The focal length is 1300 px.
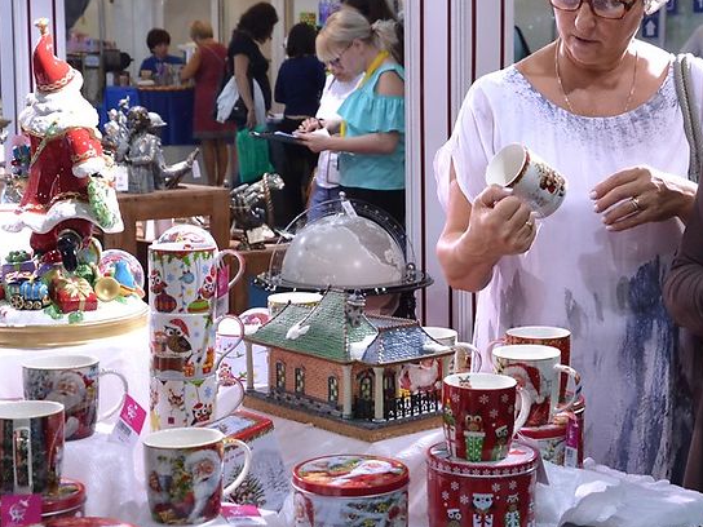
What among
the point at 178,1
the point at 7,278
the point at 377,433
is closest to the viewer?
the point at 377,433

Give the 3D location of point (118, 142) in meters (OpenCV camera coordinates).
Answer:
(-0.71, -0.37, 4.02)

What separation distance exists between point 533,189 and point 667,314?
0.40 metres

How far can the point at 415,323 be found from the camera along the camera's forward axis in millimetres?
1681

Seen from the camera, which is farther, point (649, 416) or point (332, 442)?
point (649, 416)

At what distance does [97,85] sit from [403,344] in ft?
24.1

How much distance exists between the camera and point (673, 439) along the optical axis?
6.90 feet

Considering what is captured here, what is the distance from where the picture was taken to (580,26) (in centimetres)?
201

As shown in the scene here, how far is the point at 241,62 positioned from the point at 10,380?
5540 mm

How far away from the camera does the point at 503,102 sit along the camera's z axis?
2.16m

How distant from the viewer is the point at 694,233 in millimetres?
1883

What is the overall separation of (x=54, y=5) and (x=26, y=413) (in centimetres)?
337

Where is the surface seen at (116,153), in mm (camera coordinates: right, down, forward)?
(-715, -338, 4000)

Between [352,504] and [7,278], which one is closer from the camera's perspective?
[352,504]

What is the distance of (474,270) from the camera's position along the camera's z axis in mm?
2042

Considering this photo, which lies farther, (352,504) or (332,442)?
(332,442)

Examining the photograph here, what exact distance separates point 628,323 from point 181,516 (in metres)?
0.95

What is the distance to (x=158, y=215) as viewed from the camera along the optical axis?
4.07 metres

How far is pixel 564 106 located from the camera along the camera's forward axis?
2136 millimetres

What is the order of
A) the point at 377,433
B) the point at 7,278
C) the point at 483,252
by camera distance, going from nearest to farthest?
the point at 377,433 < the point at 483,252 < the point at 7,278

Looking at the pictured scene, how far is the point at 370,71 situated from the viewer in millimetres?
4220

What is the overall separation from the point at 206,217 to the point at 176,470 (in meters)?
2.89

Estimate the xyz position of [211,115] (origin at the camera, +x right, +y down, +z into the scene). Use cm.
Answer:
(-84, -89, 781)
